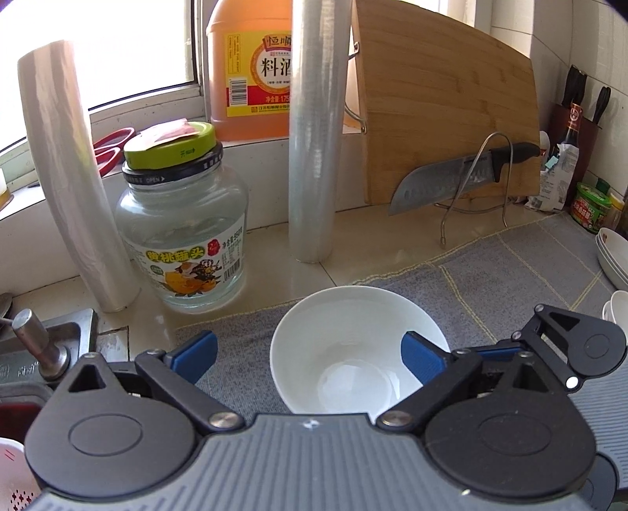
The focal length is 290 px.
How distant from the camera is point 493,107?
0.31 meters

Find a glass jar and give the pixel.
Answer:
[185,236]

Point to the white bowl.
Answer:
(355, 346)

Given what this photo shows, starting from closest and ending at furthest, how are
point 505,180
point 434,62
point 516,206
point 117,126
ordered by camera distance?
point 434,62, point 117,126, point 505,180, point 516,206

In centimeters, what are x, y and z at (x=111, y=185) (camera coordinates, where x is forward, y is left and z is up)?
(23.6, 20.0, 7.8)

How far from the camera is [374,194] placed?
29.2 centimetres

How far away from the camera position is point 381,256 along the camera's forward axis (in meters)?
0.32

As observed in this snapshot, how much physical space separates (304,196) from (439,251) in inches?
7.06

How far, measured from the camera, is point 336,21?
0.17 metres

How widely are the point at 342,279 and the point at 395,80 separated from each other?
22.0 centimetres

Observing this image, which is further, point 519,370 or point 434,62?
point 434,62

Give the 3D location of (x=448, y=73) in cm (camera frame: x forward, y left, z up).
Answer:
(27.1, -16.6, 23.1)

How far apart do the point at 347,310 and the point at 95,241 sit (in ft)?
0.71

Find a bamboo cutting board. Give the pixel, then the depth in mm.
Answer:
[448, 102], 283 mm

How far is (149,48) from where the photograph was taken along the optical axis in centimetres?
27.3

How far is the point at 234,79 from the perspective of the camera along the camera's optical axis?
24.5 centimetres

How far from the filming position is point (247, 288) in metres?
0.28

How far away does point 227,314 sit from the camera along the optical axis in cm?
24.9

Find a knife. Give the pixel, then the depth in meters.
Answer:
(451, 177), 0.309 meters

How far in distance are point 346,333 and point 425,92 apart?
0.889ft

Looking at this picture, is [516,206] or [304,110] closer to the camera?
[304,110]
